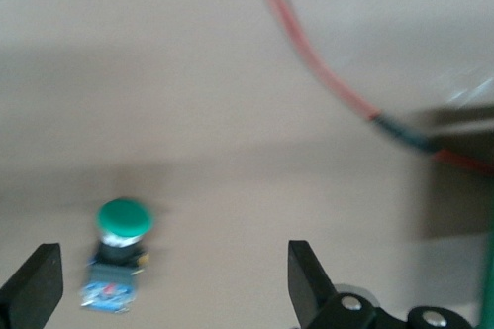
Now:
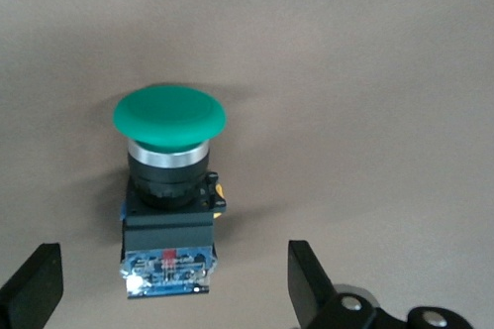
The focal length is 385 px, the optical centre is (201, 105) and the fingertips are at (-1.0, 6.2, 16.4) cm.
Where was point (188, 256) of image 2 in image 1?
[121, 289]
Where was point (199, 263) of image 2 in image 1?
[126, 294]
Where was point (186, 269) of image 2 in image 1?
[118, 296]
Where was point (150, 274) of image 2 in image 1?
[99, 296]
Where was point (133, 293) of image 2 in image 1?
[85, 304]
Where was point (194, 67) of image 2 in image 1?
[144, 192]
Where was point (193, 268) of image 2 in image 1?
[122, 296]
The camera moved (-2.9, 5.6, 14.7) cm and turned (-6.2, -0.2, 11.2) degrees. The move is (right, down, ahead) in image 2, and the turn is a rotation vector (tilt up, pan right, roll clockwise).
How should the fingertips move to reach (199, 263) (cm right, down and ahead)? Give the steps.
Same point in image 1: (126, 294)
Lens distortion: small
Corrected for the turn = (126, 294) rotated by (6.2, 0.2, -11.2) degrees = (163, 255)
Shift in x = 163 − 199 = -36 px
Pixels from centre = 163 − 201 = -38 px
Depth = (focal length × move right − pixels from centre × move ahead) ÷ shift = (385 × (-2.9) − (-38) × 14.7) ÷ (-36) = (-1116.5 − (-558.6)) ÷ (-36) = -557.9 ÷ (-36) = 15.5 cm
Right of the camera = (x − centre x) × depth ÷ focal length = (199 − 201) × 15.5 ÷ 385 = -0.1 cm
Down from the camera = (y − centre y) × depth ÷ focal length = (263 − 105) × 15.5 ÷ 385 = 6.4 cm
Offset = (right, down, depth) − fingertips = (-0.1, 6.4, 15.5) − (-1.0, 6.2, 16.4) = (0.9, 0.2, -0.9) cm
If I closed now, would that point be between the fingertips? yes
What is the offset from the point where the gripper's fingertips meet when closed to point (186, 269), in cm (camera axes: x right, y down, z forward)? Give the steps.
Same point in image 1: (118, 296)
Lens distortion: small
Corrected for the turn = (118, 296) rotated by (6.2, 0.2, -11.2) degrees = (156, 258)
Shift in x = 156 − 186 = -30 px
Pixels from centre = 156 − 201 = -45 px
Depth = (focal length × move right − pixels from centre × move ahead) ÷ shift = (385 × (-2.9) − (-45) × 14.7) ÷ (-30) = (-1116.5 − (-661.5)) ÷ (-30) = -455 ÷ (-30) = 15.2 cm
Right of the camera = (x − centre x) × depth ÷ focal length = (186 − 201) × 15.2 ÷ 385 = -0.6 cm
Down from the camera = (y − centre y) × depth ÷ focal length = (269 − 105) × 15.2 ÷ 385 = 6.5 cm
Offset = (right, down, depth) − fingertips = (-0.6, 6.5, 15.2) − (-1.0, 6.2, 16.4) = (0.4, 0.3, -1.2) cm
If I closed now, would that point be between the fingertips? yes
